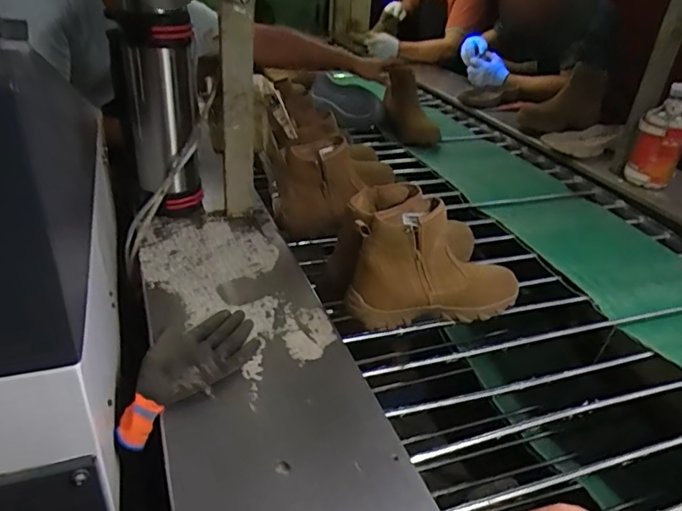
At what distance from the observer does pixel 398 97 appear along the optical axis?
60.66 inches

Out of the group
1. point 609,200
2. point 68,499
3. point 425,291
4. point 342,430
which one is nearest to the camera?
point 68,499

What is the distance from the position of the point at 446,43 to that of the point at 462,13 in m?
0.132

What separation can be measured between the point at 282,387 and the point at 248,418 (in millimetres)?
54

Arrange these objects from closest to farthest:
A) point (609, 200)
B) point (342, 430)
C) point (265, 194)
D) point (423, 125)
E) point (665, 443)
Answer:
1. point (342, 430)
2. point (665, 443)
3. point (265, 194)
4. point (609, 200)
5. point (423, 125)

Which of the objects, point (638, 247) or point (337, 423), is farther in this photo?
point (638, 247)

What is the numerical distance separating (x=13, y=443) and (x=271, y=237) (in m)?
0.560

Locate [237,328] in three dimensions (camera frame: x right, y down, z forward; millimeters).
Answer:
(-138, 97, 720)

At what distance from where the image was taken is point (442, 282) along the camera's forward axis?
80.0 centimetres

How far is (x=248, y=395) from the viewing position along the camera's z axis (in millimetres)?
633

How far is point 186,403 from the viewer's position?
2.051 feet

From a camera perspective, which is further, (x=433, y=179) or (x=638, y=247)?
(x=433, y=179)

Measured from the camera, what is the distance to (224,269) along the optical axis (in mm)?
870

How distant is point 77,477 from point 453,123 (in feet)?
5.085

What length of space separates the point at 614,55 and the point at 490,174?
52.5cm

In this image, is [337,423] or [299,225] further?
[299,225]

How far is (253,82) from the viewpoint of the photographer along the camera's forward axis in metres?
0.884

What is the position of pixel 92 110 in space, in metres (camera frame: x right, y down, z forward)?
(-0.493, -0.286, 1.070)

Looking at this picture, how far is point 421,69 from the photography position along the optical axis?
7.128 feet

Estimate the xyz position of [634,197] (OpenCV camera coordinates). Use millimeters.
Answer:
(692, -136, 1275)

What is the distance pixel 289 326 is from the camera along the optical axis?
0.755 metres

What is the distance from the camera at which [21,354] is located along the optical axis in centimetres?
43.5

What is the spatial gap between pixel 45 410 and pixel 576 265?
91.4 centimetres
